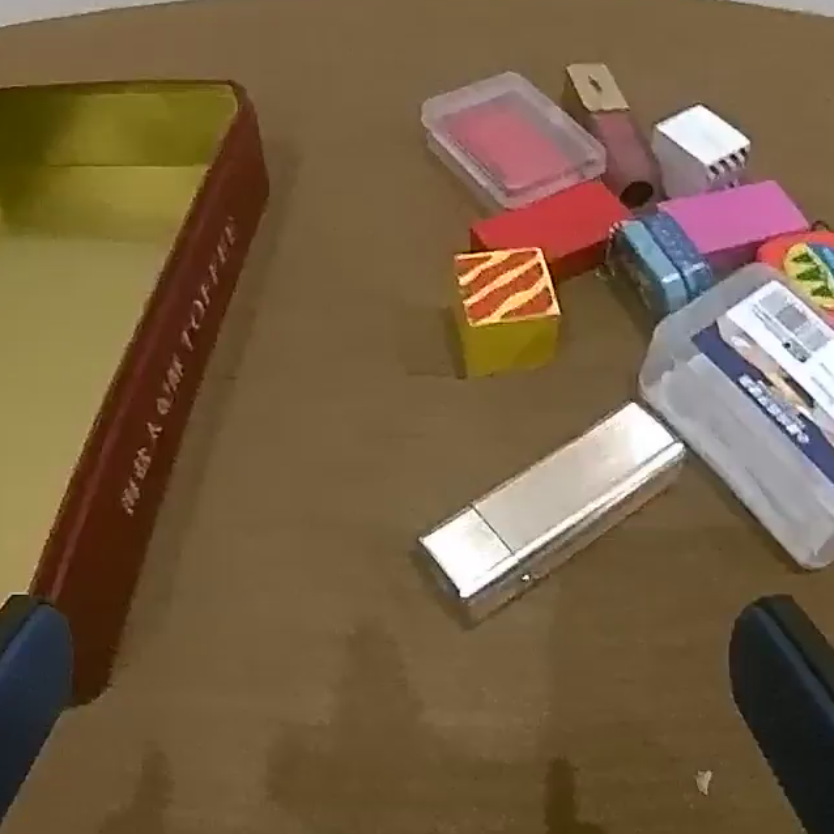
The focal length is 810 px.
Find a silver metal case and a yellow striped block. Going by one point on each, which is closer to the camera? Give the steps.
Silver metal case: pixel (550, 511), depth ≈ 23.1 cm
Yellow striped block: pixel (507, 309), depth ≈ 26.7 cm
Compare the depths: 23.1 < 26.7
Closer to the camera: silver metal case
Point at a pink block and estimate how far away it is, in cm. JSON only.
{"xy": [733, 221], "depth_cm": 29.1}
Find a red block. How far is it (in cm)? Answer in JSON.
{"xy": [550, 228], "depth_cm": 30.2}
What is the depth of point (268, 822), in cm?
18.9
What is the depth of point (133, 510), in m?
0.233
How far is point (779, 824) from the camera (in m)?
0.181
